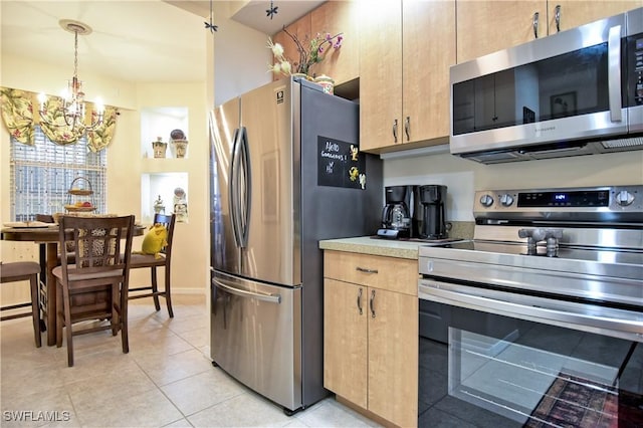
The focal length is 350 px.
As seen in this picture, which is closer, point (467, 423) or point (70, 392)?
point (467, 423)

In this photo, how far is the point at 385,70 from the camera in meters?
1.94

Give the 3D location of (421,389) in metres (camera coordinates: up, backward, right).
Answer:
(-0.75, -1.50, 0.43)

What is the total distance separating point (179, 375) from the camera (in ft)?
7.54

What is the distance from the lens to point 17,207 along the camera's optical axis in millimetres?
3748

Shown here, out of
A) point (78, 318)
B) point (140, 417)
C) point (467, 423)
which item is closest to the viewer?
point (467, 423)

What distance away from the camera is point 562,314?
3.66 ft

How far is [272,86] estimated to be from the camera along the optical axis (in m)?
1.90

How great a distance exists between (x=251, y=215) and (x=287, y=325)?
2.10ft

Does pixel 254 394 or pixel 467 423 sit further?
pixel 254 394

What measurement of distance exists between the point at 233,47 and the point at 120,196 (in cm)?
281

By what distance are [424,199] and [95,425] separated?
206 cm

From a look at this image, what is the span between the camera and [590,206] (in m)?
1.50

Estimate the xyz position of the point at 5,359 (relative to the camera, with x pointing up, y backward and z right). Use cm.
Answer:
(-106, -253, -230)

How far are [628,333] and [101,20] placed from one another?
390cm

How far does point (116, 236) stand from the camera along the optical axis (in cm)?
268

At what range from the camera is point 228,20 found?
2.55 m

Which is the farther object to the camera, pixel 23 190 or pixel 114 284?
pixel 23 190

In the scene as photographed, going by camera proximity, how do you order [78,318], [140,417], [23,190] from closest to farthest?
[140,417], [78,318], [23,190]

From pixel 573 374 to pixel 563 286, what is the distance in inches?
11.4

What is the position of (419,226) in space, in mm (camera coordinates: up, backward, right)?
(-71, -1959, 551)

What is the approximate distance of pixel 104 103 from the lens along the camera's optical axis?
4.22 m

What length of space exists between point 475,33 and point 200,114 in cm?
374
